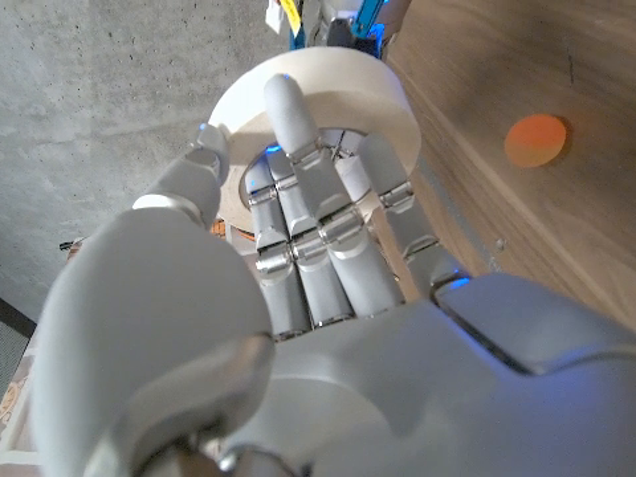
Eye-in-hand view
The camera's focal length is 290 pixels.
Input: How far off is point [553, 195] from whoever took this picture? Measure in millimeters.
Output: 315 mm
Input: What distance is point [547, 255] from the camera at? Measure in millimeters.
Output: 329 mm
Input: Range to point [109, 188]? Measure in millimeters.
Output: 895 mm
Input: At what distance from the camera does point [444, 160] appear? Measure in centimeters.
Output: 47.0 cm
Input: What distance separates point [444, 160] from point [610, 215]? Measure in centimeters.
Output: 22.1 cm
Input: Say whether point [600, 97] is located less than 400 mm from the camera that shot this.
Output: Yes
